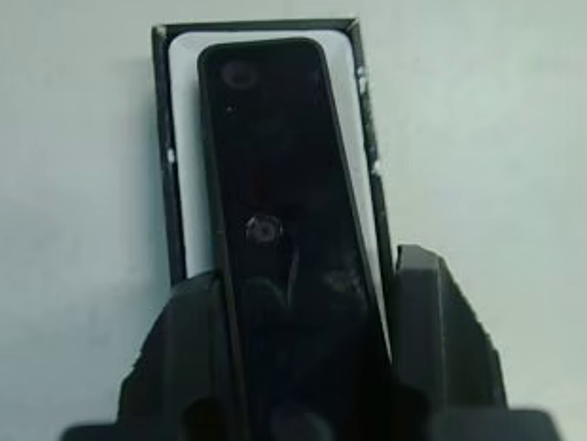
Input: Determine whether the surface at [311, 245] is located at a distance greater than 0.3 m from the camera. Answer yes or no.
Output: no
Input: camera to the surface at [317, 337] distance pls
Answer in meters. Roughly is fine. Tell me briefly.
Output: It's about 0.11 m away.
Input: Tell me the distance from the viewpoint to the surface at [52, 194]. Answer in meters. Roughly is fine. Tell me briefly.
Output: The camera is 0.15 m from the surface at [52, 194].
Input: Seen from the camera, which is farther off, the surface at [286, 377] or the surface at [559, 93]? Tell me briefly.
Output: The surface at [559, 93], by depth.
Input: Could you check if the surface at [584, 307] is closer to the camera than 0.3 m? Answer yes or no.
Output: yes
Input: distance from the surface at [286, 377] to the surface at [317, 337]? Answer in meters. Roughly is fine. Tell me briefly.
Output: I get 0.01 m.
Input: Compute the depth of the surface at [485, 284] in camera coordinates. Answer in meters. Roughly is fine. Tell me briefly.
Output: Looks like 0.15 m.
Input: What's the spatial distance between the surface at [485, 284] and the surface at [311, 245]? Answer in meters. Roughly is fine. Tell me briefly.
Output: Best guess: 0.06 m.
